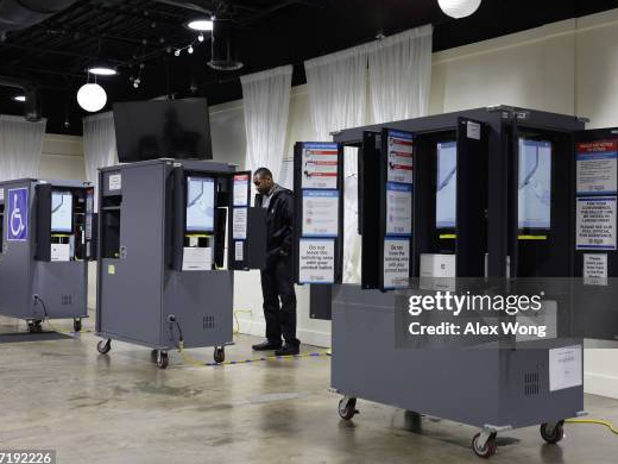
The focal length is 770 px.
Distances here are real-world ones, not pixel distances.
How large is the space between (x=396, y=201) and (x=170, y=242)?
2.95 metres

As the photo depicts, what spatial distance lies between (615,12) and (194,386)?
4.26m

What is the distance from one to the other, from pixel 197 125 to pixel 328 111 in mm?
1990

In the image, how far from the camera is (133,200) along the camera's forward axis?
703 cm

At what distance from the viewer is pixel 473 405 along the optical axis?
4.06 m

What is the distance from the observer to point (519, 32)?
6312 millimetres

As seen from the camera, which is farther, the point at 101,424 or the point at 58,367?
the point at 58,367

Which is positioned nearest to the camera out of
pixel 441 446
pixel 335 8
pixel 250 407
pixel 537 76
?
pixel 441 446

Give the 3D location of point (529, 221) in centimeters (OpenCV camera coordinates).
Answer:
(126, -6, 437)

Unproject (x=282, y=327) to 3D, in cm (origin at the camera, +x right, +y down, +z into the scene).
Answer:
(-28, 102, 820)

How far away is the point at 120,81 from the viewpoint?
39.3 ft

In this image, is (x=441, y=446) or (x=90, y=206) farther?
(x=90, y=206)

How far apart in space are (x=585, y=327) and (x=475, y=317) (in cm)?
73

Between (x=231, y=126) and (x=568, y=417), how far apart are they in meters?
6.60

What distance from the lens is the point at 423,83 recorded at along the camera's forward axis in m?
6.99

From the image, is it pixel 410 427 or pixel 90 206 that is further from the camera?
pixel 90 206

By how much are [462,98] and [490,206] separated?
3076 millimetres

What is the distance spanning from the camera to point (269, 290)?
7.76 m

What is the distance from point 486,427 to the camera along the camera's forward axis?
157 inches

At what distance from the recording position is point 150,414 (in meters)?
5.00

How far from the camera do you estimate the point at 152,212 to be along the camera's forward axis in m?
6.77

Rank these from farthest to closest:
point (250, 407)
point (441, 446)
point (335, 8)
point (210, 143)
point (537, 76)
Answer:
1. point (210, 143)
2. point (335, 8)
3. point (537, 76)
4. point (250, 407)
5. point (441, 446)

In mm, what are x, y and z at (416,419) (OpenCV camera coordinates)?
(685, 1192, 4878)
